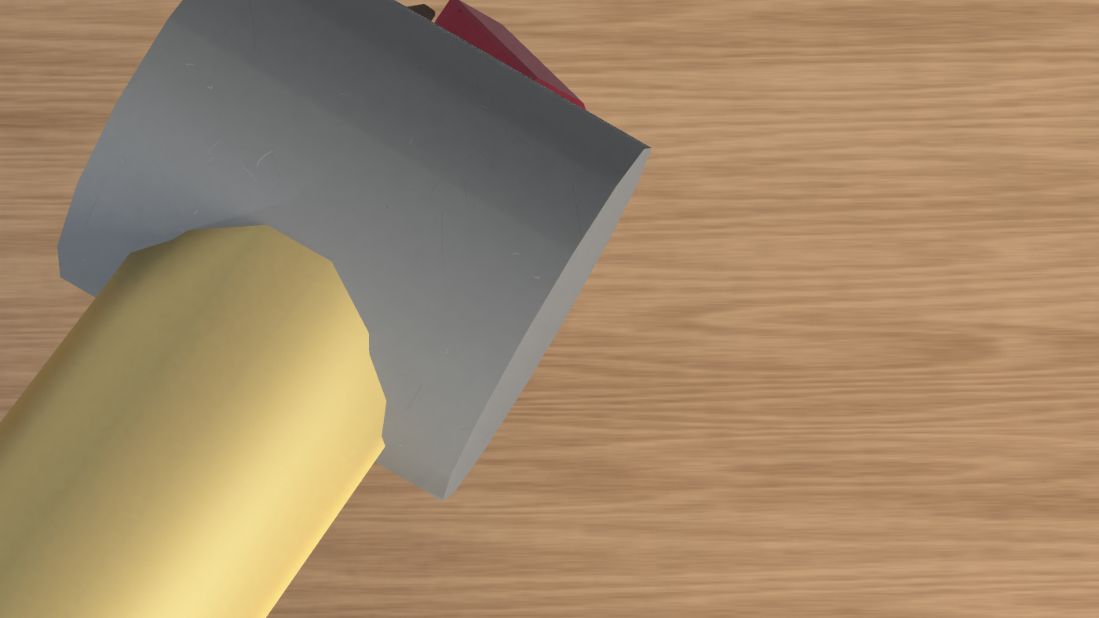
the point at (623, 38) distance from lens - 2025 mm
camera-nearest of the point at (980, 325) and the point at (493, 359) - the point at (493, 359)
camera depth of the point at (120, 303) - 634 mm
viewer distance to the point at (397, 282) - 632 mm
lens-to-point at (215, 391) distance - 619 mm
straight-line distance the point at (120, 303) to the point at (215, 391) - 30 mm
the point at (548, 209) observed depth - 635 mm
